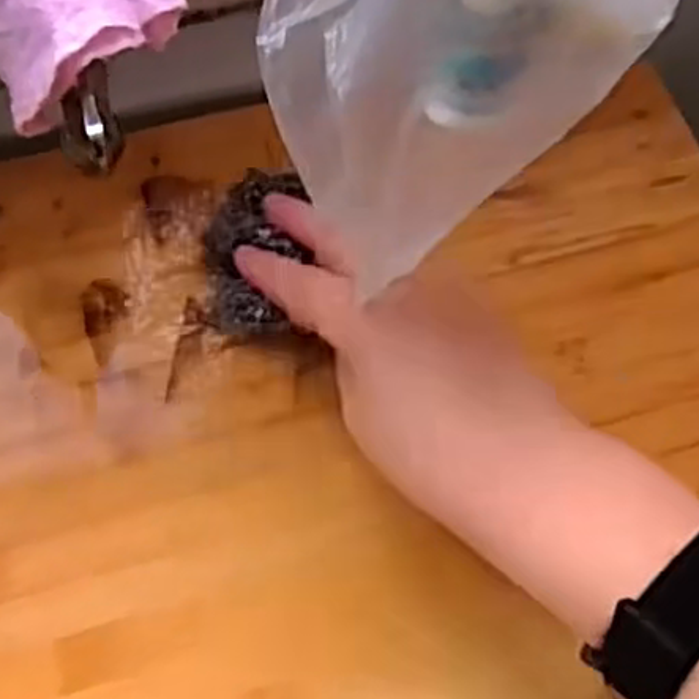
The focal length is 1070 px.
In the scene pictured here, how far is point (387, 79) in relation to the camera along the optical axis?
0.965 feet

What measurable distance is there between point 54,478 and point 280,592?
9.6 centimetres

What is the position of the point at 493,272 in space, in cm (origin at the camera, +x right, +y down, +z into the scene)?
(6.1, -3.5, 48.9)

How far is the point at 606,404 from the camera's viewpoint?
0.475 metres

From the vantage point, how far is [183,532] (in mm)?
410

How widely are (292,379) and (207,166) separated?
0.106m

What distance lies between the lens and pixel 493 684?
1.392 feet

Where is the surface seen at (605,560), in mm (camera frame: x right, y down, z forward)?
(72, 61, 335)

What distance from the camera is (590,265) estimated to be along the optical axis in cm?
49.4

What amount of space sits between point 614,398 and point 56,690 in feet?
0.839

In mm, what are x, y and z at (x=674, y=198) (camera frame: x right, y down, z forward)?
(145, -71, 519)

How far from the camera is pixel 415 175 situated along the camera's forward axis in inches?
12.70

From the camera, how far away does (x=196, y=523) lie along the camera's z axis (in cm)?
41.2

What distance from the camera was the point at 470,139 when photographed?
32.1cm

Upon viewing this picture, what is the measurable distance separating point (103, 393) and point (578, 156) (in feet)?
0.825

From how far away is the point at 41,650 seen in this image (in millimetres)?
385

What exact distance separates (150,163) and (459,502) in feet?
0.691
